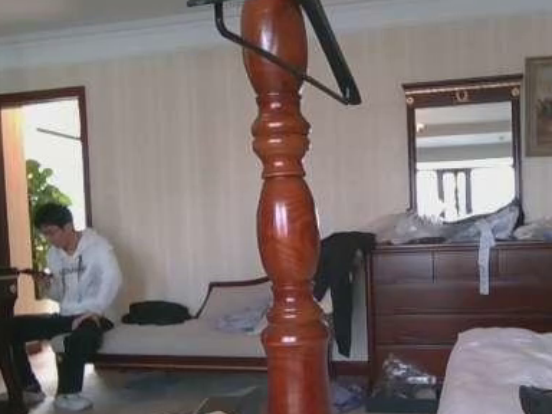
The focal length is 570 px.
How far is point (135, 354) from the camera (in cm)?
338.1
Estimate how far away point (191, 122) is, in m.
4.019
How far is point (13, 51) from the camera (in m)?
4.276
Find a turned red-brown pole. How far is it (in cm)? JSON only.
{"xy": [293, 338], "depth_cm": 71.4}
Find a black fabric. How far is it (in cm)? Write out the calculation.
Position in the image: (147, 311)
Endpoints: (128, 312), (189, 312)
Apparent size = 189 - 128 = 61 px
Physical size ~ 41.2 cm
Depth = focal length * physical size / apparent size = 570 * 41.2 / 61 = 385.0 cm
